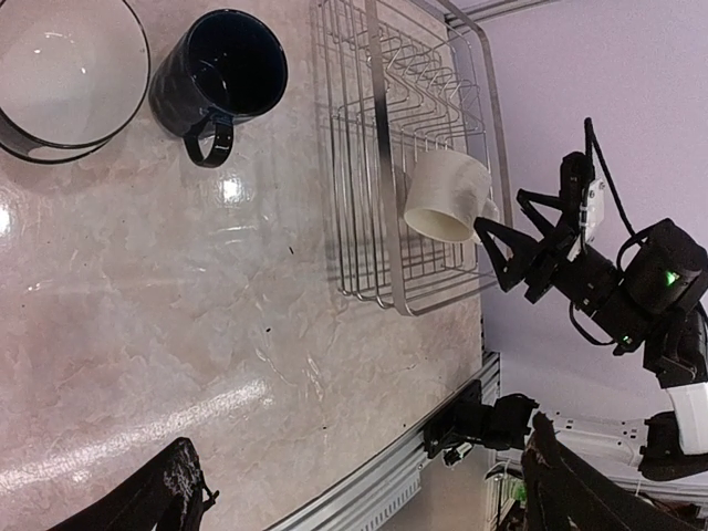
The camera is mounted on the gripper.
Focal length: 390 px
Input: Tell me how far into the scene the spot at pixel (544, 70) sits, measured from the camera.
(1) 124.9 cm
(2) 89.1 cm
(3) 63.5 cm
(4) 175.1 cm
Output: 3
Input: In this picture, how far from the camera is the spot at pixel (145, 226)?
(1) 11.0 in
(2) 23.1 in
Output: 1
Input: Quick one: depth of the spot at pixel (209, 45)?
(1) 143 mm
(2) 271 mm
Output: 2
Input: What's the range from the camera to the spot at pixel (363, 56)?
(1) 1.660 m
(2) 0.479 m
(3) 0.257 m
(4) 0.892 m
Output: 2
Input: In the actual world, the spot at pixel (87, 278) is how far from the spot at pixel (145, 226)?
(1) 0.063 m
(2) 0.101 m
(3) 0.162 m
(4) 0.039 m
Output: 1
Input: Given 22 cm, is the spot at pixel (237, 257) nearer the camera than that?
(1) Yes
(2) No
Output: 2
